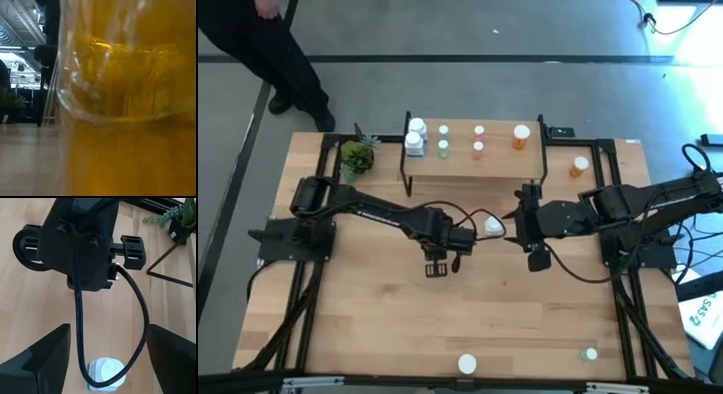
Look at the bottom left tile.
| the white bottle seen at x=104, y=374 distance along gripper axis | 4.9 in |
